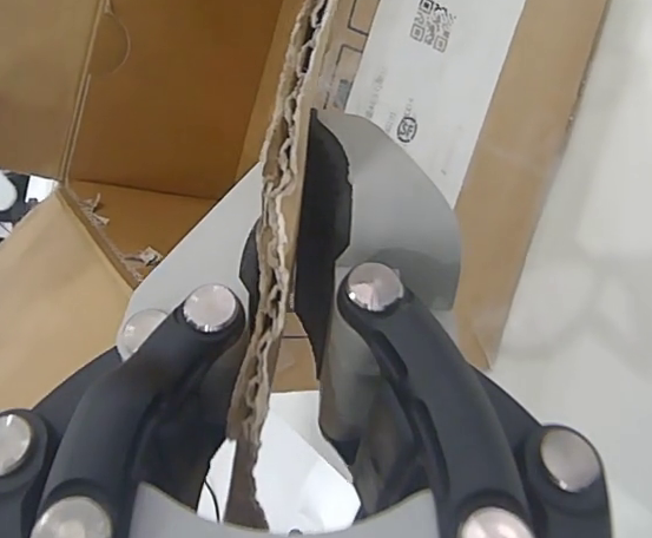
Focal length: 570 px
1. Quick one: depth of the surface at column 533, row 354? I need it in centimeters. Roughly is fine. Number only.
26
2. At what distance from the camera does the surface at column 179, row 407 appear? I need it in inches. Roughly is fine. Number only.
3
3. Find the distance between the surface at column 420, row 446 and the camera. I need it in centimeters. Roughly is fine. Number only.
8
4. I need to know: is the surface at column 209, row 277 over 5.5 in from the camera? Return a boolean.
False
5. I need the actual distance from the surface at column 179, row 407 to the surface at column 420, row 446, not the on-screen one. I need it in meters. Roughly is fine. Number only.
0.03
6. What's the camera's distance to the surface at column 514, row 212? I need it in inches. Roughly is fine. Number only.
9
